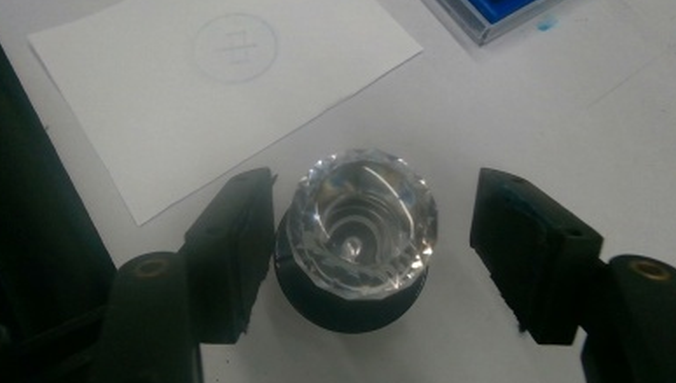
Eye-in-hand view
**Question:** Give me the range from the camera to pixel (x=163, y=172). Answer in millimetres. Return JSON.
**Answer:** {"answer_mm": 156}

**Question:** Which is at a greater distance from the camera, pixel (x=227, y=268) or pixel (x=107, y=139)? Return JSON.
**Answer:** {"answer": "pixel (x=107, y=139)"}

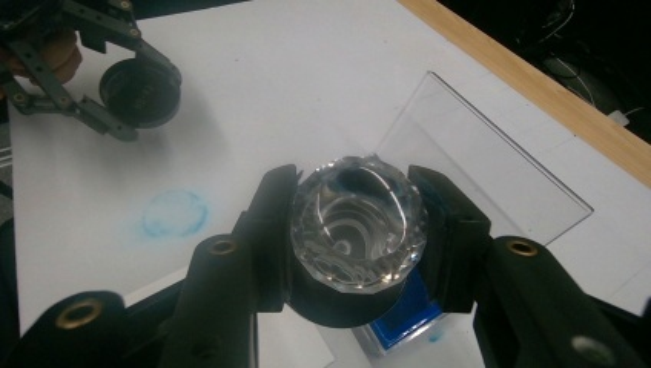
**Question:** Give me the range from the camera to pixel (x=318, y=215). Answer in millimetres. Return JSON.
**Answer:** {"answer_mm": 88}

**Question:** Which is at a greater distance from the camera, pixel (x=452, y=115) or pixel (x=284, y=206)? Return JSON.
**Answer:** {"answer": "pixel (x=452, y=115)"}

